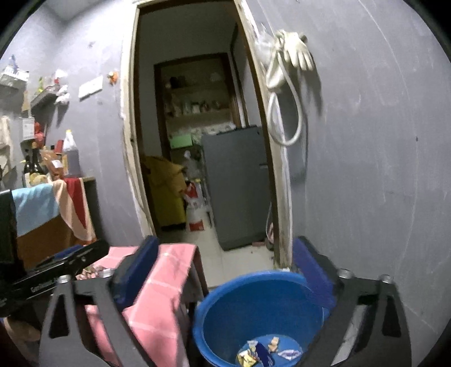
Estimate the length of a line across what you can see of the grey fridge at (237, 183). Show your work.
Real span ~ 82.5 cm
Edges: (230, 131), (246, 245)
Span in the image = sqrt((246 - 230)**2 + (245 - 131)**2) = 115 px
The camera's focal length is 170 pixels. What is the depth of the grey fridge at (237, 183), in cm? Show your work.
Distance = focal length * real span / span in the image = 170 * 82.5 / 115 = 122.0 cm
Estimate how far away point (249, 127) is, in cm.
113.4
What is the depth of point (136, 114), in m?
0.77
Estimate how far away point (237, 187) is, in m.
1.16
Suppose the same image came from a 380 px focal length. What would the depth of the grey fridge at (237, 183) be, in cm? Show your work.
Distance = focal length * real span / span in the image = 380 * 82.5 / 115 = 272.6 cm
